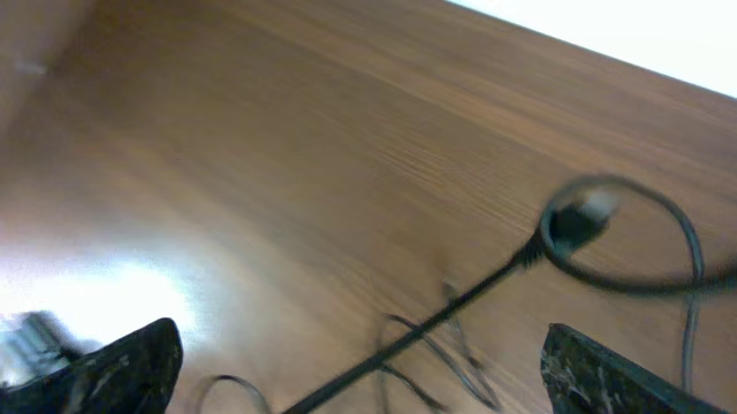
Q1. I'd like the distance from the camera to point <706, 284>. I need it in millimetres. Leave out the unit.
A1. 381

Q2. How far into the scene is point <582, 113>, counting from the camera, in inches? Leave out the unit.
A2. 17.9

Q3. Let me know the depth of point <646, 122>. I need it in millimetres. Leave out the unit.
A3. 433

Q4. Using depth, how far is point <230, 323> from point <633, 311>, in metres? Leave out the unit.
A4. 0.489

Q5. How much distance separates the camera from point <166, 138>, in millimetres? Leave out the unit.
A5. 626

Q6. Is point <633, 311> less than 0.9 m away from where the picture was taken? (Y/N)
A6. Y.

